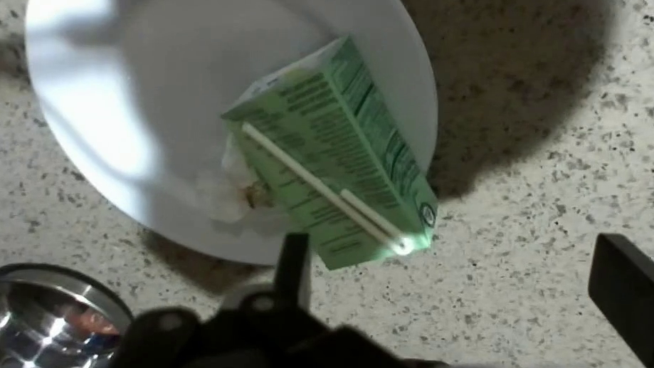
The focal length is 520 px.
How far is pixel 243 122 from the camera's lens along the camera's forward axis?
0.831 feet

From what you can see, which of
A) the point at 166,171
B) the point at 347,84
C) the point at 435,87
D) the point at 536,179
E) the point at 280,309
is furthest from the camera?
the point at 166,171

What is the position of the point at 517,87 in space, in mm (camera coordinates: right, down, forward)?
(100, -50, 271)

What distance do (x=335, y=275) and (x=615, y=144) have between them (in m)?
0.204

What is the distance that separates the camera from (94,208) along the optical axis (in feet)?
1.247

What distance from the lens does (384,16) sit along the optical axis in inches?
9.61

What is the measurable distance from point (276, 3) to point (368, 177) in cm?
9.6

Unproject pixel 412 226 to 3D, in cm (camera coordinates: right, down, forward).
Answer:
(4.3, 2.2, 26.2)

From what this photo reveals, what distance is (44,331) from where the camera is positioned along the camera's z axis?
454 mm

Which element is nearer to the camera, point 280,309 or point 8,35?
point 280,309

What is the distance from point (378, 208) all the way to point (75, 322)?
0.317m

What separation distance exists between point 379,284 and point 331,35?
19.4cm

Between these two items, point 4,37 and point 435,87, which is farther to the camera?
point 4,37

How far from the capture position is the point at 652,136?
27.4 centimetres

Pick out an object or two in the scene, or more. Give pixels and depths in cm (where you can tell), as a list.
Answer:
- crumpled whitish scrap [223, 188]
- white straw [312, 177]: 26.2 cm

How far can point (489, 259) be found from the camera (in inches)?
13.74

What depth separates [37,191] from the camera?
0.380 metres

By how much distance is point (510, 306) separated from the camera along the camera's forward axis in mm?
374
